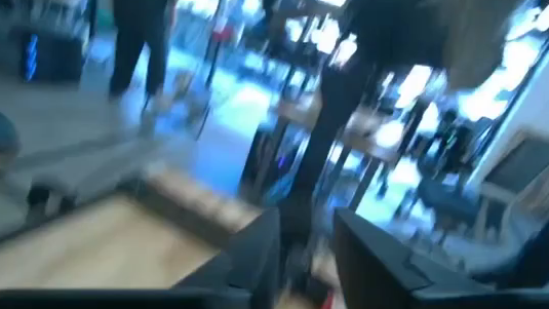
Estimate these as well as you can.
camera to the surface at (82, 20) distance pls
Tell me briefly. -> The surface at (82, 20) has a depth from the camera of 369.7 cm.
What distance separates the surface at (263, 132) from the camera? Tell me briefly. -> The estimated depth of the surface at (263, 132) from the camera is 267.5 cm.
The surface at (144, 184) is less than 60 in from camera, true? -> yes
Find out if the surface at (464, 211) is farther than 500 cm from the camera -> no
